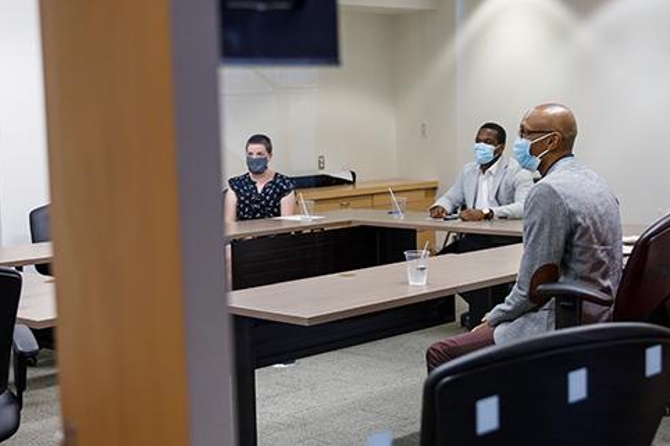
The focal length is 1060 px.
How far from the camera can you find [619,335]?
5.30ft

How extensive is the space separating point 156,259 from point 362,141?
108 cm

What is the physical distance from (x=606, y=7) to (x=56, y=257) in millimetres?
2039

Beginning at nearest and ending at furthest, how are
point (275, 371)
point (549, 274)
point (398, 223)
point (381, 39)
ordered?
1. point (381, 39)
2. point (549, 274)
3. point (398, 223)
4. point (275, 371)

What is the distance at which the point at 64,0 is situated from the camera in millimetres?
1107

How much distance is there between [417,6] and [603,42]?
2.12ft

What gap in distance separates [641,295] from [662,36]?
2.39ft

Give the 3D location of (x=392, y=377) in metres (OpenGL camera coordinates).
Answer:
(0.16, -0.43, -2.95)

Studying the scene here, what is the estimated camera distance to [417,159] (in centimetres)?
282

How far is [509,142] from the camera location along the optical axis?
2916 millimetres

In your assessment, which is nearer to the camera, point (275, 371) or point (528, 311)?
point (528, 311)

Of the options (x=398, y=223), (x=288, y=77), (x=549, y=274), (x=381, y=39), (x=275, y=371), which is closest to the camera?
(x=288, y=77)

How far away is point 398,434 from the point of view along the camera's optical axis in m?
1.89

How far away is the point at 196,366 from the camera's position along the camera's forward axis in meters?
1.04

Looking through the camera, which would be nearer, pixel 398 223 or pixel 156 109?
pixel 156 109

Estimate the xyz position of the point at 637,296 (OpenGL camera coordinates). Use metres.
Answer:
(0.86, -0.21, -3.04)

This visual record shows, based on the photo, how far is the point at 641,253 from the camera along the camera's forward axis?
301 cm

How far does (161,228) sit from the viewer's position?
3.39 feet

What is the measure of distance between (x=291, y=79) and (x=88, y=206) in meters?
0.31

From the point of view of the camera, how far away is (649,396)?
5.54ft

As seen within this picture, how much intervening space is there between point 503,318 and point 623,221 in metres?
0.47

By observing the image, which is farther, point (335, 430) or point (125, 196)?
point (335, 430)

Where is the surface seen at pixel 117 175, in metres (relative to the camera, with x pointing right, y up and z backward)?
(-0.22, 0.05, -1.08)
